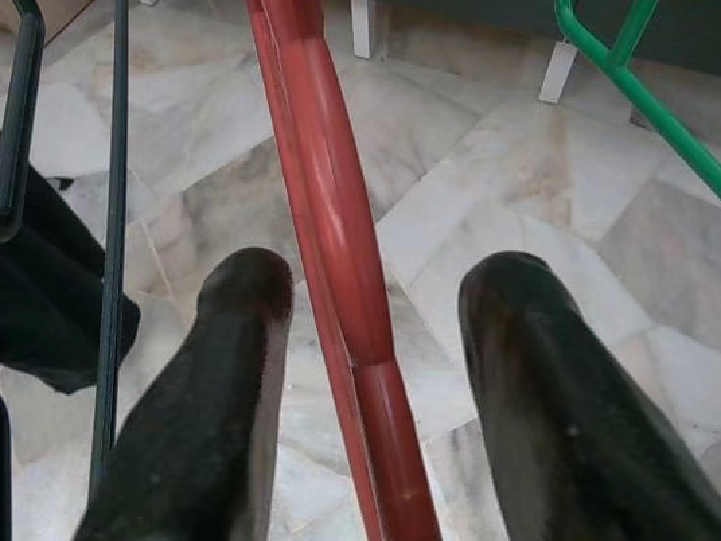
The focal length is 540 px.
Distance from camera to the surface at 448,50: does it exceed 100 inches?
No

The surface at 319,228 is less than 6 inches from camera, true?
Yes

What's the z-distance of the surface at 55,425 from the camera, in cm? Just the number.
79.1

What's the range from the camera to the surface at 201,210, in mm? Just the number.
966

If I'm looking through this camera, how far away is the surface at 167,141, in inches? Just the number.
41.4

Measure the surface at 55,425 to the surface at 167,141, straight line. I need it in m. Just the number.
0.558

